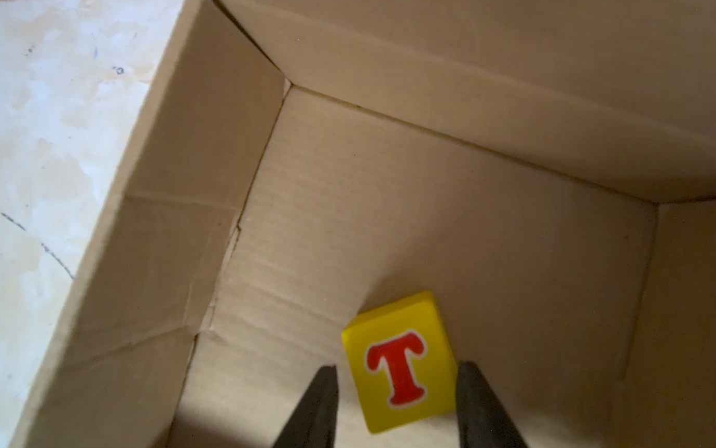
(1) Report the point-to-point distance between the spot at (x=436, y=231) and the yellow letter block at pixel (x=401, y=360). Measure in centimeters.
Solution: 4.2
(2) Estimate how far from the lens the spot at (x=436, y=231) is. Measure in centimeters.
Solution: 12.4
(3) Which is the more distant of the spot at (x=313, y=205) and the spot at (x=97, y=377)?
Solution: spot at (x=313, y=205)
(4) Tell me the distance from the camera to the yellow letter block at pixel (x=401, y=360). Measure in centimeters.
Solution: 10.5
(5) Roughly how far is the spot at (x=627, y=413) from the spot at (x=313, y=205) in the actual scene in centimeters?
Solution: 12.0
